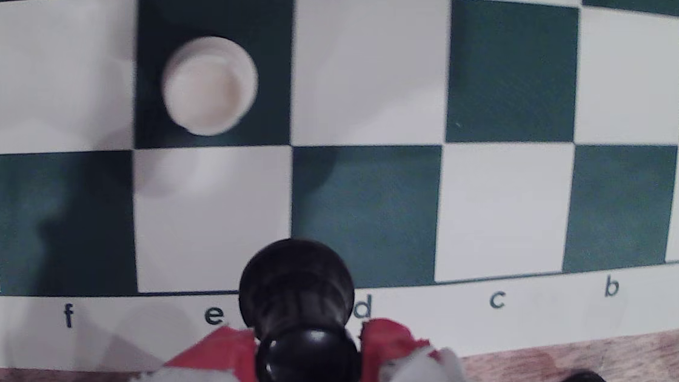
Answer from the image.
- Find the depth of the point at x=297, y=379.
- That's 0.113 meters.
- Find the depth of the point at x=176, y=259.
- That's 0.180 meters.
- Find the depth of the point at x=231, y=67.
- That's 0.140 meters.
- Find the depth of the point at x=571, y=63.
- That's 0.184 meters.
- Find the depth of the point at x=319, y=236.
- That's 0.184 meters.
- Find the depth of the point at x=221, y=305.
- That's 0.184 meters.
